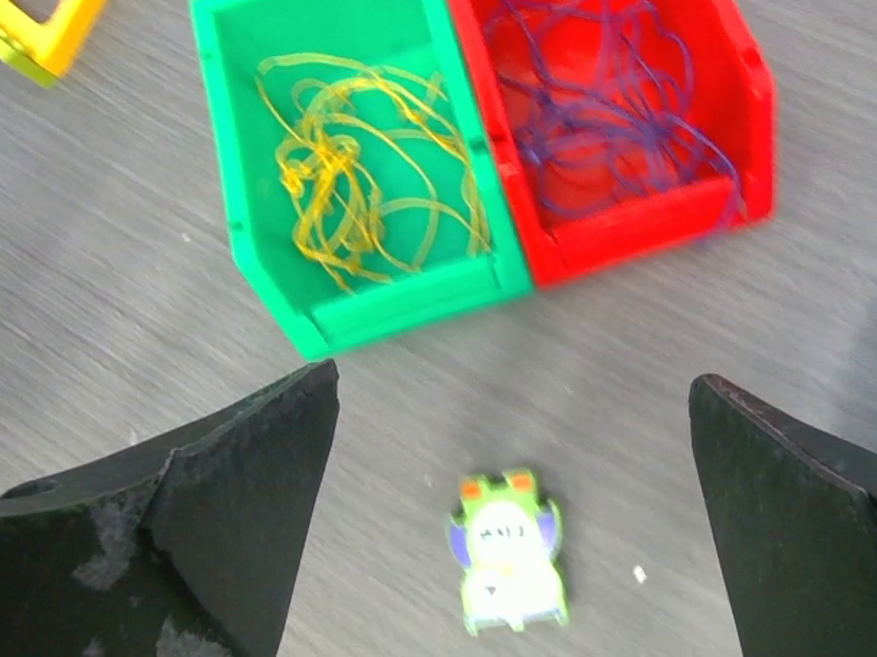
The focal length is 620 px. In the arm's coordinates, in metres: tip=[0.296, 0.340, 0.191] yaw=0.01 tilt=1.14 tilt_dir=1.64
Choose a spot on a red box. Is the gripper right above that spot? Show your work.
Red box: at (639, 226)
Where the gripper would land: (563, 431)
Error right in the picture ≈ 0.040 m
Error up in the picture ≈ 0.092 m
Picture right, in the arm's axes = (cos(yaw), sin(yaw)) = (cos(0.01), sin(0.01)) = (1.000, 0.010)
Picture up, in the arm's axes = (-sin(yaw), cos(yaw)) = (-0.010, 1.000)
Move = error right * picture right + error up * picture up = 0.040 * (1.000, 0.010) + 0.092 * (-0.010, 1.000) = (0.039, 0.092) m
Goal = tip + move = (0.296, 0.340) + (0.039, 0.092) = (0.335, 0.432) m
Length of the move = sqrt(0.039^2 + 0.092^2) = 0.100 m
Lined up (within 0.02 m)? 0.100 >= 0.02, so no
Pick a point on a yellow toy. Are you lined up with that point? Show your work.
Yellow toy: at (33, 45)
Where the gripper would land: (563, 431)
Error right in the picture ≈ -0.325 m
Error up in the picture ≈ 0.235 m
Picture right, in the arm's axes = (cos(yaw), sin(yaw)) = (cos(0.01), sin(0.01)) = (1.000, 0.010)
Picture up, in the arm's axes = (-sin(yaw), cos(yaw)) = (-0.010, 1.000)
Move = error right * picture right + error up * picture up = -0.325 * (1.000, 0.010) + 0.235 * (-0.010, 1.000) = (-0.327, 0.232) m
Goal = tip + move = (0.296, 0.340) + (-0.327, 0.232) = (-0.031, 0.572) m
Length of the move = sqrt((-0.327)^2 + 0.232^2) = 0.401 m
Lined up (within 0.02 m)? 0.401 >= 0.02, so no
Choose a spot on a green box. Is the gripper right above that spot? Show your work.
Green box: at (364, 13)
Where the gripper would land: (563, 431)
Error right in the picture ≈ -0.099 m
Error up in the picture ≈ 0.215 m
Picture right, in the arm's axes = (cos(yaw), sin(yaw)) = (cos(0.01), sin(0.01)) = (1.000, 0.010)
Picture up, in the arm's axes = (-sin(yaw), cos(yaw)) = (-0.010, 1.000)
Move = error right * picture right + error up * picture up = -0.099 * (1.000, 0.010) + 0.215 * (-0.010, 1.000) = (-0.101, 0.214) m
Goal = tip + move = (0.296, 0.340) + (-0.101, 0.214) = (0.195, 0.554) m
Length of the move = sqrt((-0.101)^2 + 0.214^2) = 0.237 m
Lined up (within 0.02 m)? 0.237 >= 0.02, so no
